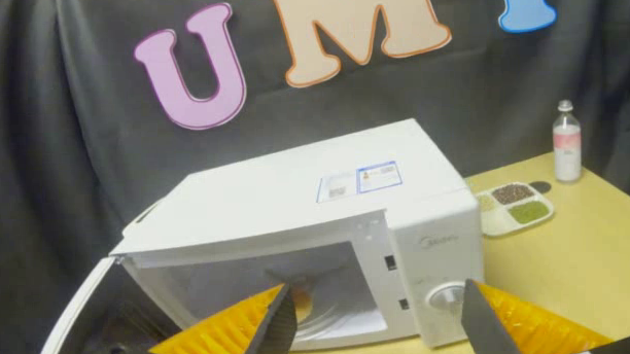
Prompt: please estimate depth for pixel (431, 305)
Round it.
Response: 30 cm

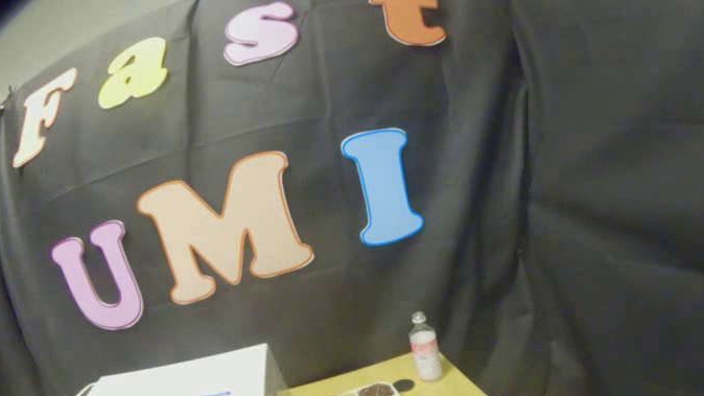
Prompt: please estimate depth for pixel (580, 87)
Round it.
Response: 67 cm

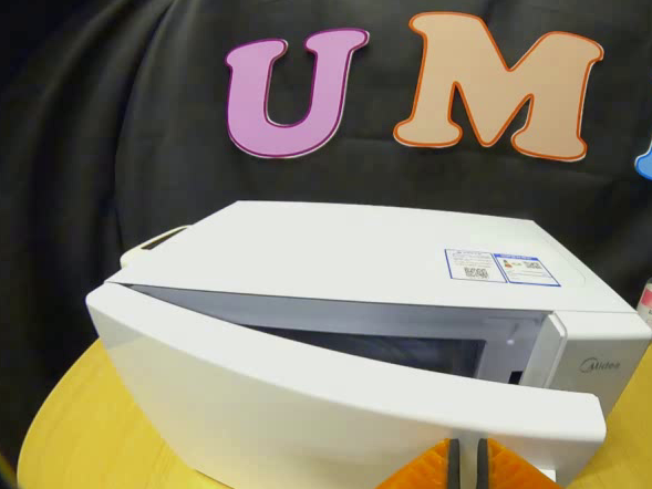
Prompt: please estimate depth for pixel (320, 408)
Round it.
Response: 14 cm

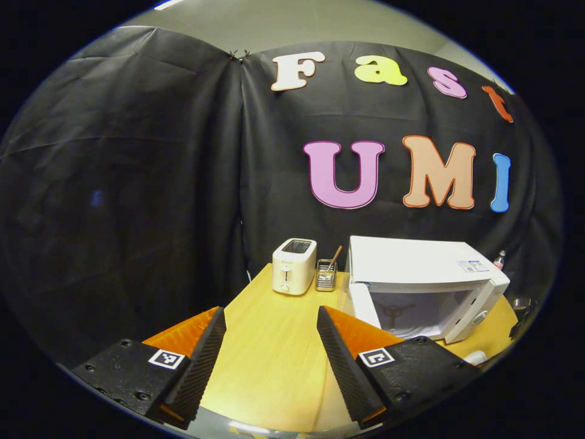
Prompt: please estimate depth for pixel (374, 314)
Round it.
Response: 22 cm

